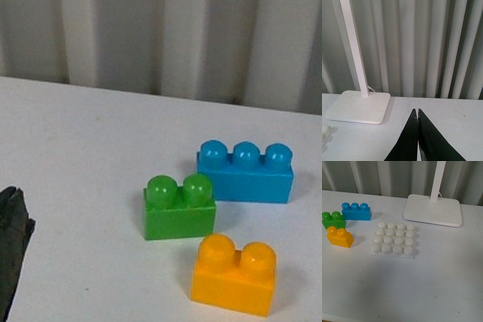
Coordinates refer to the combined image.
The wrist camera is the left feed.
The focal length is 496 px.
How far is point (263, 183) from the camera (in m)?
0.494
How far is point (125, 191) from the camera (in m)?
0.512
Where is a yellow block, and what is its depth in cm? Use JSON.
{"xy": [233, 275], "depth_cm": 38.4}
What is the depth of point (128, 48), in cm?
70.8
